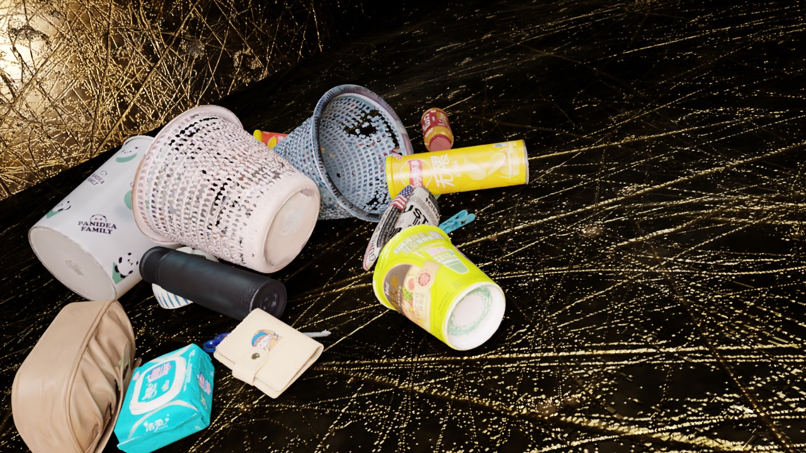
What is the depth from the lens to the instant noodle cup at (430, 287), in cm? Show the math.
Opposite edges: (387, 242), (486, 340)
Physical span parallel to the image plane ≈ 15.3 cm
Apparent span = √((486 - 387)² + (340 - 242)²) = 139 px
Focal length ≈ 580 px
Depth = focal length · physical span / apparent span = 580 · 15.3 / 139 = 63.8 cm
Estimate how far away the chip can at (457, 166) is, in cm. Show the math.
Opposite edges: (386, 179), (528, 161)
Physical span parallel to the image plane ≈ 22.1 cm
Apparent span = √((528 - 386)² + (179 - 161)²) = 143 px
Depth = focal length · physical span / apparent span = 580 · 22.1 / 143 = 89.6 cm
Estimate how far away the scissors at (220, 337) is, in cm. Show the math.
Opposite edges: (202, 347), (326, 330)
Physical span parallel to the image plane ≈ 15.8 cm
Apparent span = √((326 - 202)² + (347 - 330)²) = 125 px
Depth = focal length · physical span / apparent span = 580 · 15.8 / 125 = 73.3 cm
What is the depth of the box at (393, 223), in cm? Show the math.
Opposite edges: (363, 259), (439, 209)
Physical span parallel to the image plane ≈ 12.9 cm
Apparent span = √((439 - 363)² + (259 - 209)²) = 91 px
Depth = focal length · physical span / apparent span = 580 · 12.9 / 91 = 82.2 cm
